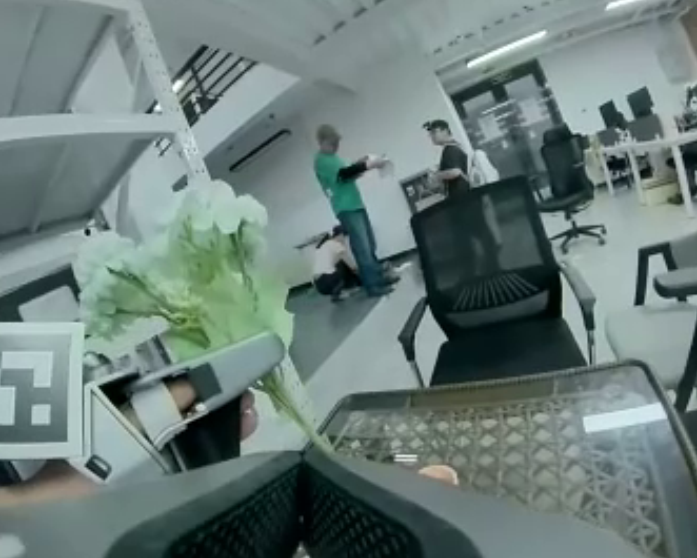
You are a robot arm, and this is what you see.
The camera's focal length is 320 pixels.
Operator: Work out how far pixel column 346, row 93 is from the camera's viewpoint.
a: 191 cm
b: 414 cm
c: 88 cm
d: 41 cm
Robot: b
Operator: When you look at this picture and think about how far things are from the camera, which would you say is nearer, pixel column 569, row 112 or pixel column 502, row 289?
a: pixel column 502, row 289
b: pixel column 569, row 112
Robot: a
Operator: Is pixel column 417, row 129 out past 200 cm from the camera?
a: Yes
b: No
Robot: a
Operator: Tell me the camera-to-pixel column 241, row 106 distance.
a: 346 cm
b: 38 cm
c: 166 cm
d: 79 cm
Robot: a
